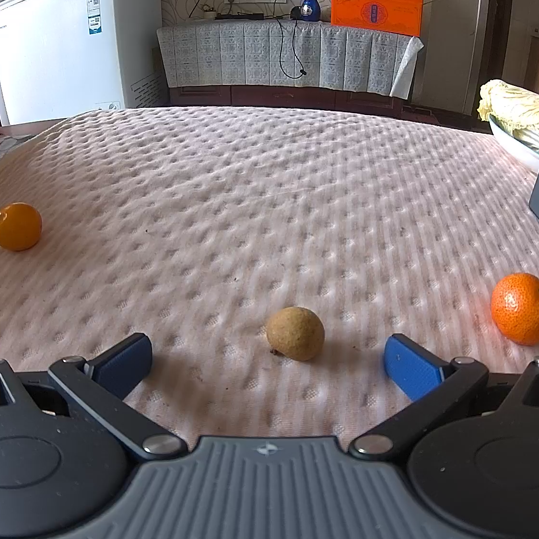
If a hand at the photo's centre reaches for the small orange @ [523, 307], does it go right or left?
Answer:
right
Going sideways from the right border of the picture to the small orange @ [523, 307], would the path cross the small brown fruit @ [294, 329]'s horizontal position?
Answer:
no
